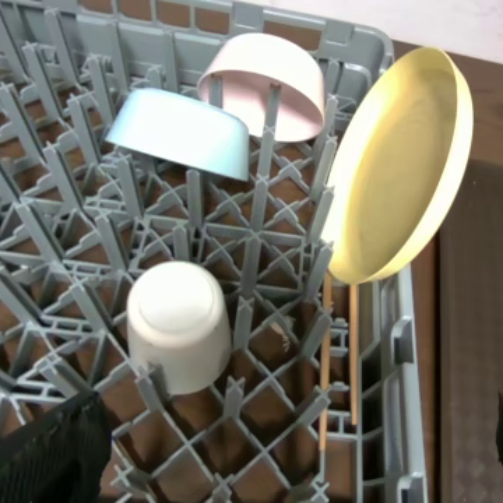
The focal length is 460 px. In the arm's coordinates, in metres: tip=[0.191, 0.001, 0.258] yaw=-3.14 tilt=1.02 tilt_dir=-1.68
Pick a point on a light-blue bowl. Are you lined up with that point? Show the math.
Light-blue bowl: at (171, 126)
Going straight down, the gripper lands at: (230, 494)
Gap right in the picture ≈ -0.069 m
Gap up in the picture ≈ 0.227 m
Picture right, in the arm's axes = (cos(yaw), sin(yaw)) = (cos(-3.14), sin(-3.14)) = (-1.000, -0.002)
Picture up, in the arm's axes = (-sin(yaw), cos(yaw)) = (0.002, -1.000)
Move = gap right × picture right + gap up × picture up = -0.069 × (-1.000, -0.002) + 0.227 × (0.002, -1.000) = (0.069, -0.227) m
Target = tip + move = (0.191, 0.001) + (0.069, -0.227) = (0.260, -0.226) m
Distance to move = √(0.069² + (-0.227)²) = 0.237 m
Lined up (within 0.02 m)? 0.237 ≥ 0.02, so no
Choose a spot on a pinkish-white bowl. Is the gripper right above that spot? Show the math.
Pinkish-white bowl: at (260, 60)
Going straight down, the gripper lands at: (230, 494)
Gap right in the picture ≈ -0.010 m, ignoring height (the point only appears right of the landing spot because of the viewpoint)
Gap up in the picture ≈ 0.300 m
Picture right, in the arm's axes = (cos(yaw), sin(yaw)) = (cos(-3.14), sin(-3.14)) = (-1.000, -0.002)
Picture up, in the arm's axes = (-sin(yaw), cos(yaw)) = (0.002, -1.000)
Move = gap right × picture right + gap up × picture up = -0.010 × (-1.000, -0.002) + 0.300 × (0.002, -1.000) = (0.011, -0.300) m
Target = tip + move = (0.191, 0.001) + (0.011, -0.300) = (0.202, -0.299) m
Distance to move = √(0.011² + (-0.300)²) = 0.300 m
Lined up (within 0.02 m)? 0.300 ≥ 0.02, so no
